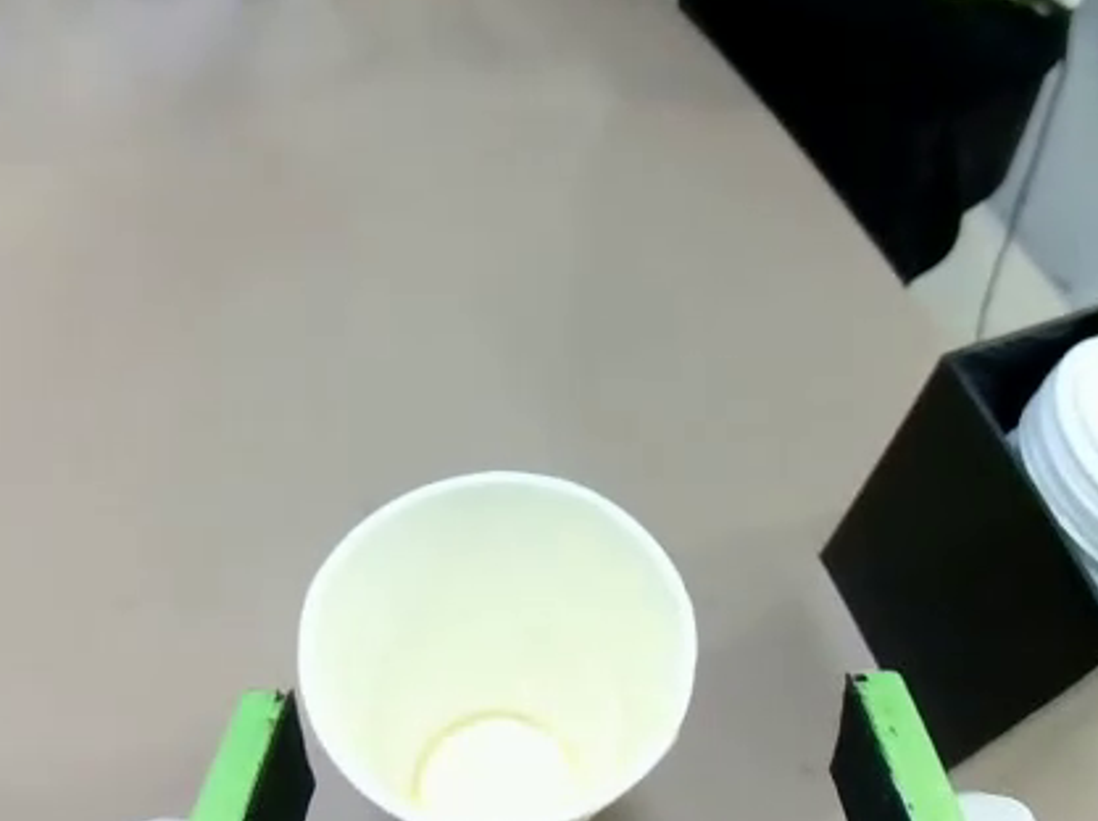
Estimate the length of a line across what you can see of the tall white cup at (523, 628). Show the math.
True size ~ 8.8 cm
Edge pixels: (360, 792), (634, 518)
Size in pixels = sqrt((634 - 360)**2 + (792 - 518)**2) = 387 px
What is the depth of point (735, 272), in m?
0.489
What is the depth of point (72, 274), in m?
0.480
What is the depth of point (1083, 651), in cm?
24.9
